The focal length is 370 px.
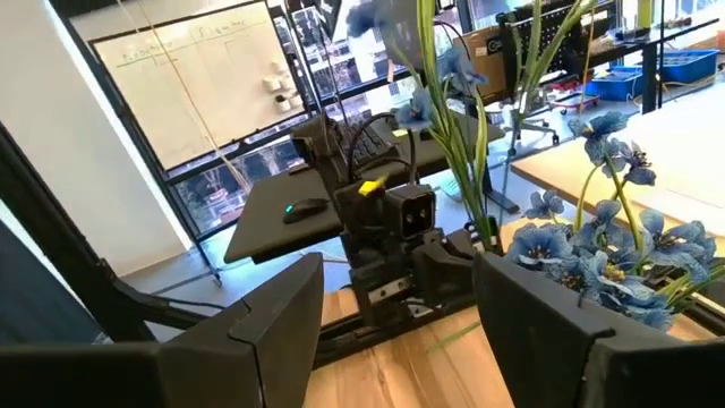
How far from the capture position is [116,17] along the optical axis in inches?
99.69

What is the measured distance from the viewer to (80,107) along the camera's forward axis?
2767mm

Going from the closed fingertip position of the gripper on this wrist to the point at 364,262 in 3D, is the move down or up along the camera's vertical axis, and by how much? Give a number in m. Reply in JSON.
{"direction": "down", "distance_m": 0.052}

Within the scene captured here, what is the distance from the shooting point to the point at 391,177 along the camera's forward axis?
912 millimetres

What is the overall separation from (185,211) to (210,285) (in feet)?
2.352

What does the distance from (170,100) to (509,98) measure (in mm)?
2404

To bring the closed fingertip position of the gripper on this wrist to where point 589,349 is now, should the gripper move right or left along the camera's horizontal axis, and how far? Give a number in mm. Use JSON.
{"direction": "right", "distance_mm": 25}

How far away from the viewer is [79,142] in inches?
111.85

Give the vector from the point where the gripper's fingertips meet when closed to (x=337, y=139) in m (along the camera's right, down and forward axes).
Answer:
(-0.059, -0.114, 0.441)

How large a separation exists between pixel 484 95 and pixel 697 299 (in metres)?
2.070

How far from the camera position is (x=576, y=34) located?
215.9 centimetres

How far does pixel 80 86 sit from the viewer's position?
2729mm

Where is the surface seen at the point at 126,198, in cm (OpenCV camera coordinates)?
(-207.4, -4.3, 310.1)

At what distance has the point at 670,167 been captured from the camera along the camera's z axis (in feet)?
2.733

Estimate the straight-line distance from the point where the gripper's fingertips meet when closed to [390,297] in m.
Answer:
0.240

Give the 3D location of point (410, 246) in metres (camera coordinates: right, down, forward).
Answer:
(0.042, 0.043, 0.373)

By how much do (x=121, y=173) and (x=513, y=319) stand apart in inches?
142.41

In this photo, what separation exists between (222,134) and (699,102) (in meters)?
2.847

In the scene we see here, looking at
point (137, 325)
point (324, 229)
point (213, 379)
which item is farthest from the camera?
point (324, 229)

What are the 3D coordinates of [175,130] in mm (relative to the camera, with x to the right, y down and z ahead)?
(-1490, -560, 2793)

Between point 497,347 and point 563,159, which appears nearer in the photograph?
point 497,347

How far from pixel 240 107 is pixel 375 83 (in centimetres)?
132.8

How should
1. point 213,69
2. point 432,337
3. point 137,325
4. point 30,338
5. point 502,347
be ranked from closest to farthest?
point 502,347 → point 137,325 → point 432,337 → point 30,338 → point 213,69

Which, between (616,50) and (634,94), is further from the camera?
(634,94)

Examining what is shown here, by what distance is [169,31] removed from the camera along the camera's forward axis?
2.599m

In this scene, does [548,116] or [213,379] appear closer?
[213,379]

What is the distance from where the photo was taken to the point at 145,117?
269.4 centimetres
